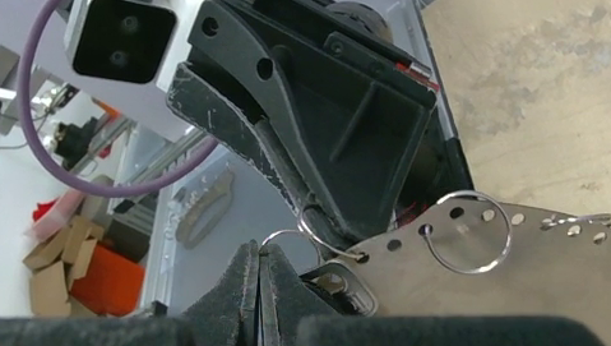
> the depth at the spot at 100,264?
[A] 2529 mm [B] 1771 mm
[A] 2529 mm
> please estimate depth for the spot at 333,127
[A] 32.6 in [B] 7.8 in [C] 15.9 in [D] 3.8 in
[B] 7.8 in
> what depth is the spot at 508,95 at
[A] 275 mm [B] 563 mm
[B] 563 mm
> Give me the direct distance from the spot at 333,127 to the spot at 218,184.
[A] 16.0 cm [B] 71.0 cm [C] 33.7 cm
[B] 71.0 cm
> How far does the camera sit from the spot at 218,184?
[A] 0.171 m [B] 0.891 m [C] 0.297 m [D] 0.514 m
[B] 0.891 m
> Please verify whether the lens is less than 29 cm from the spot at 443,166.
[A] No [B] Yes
[A] No
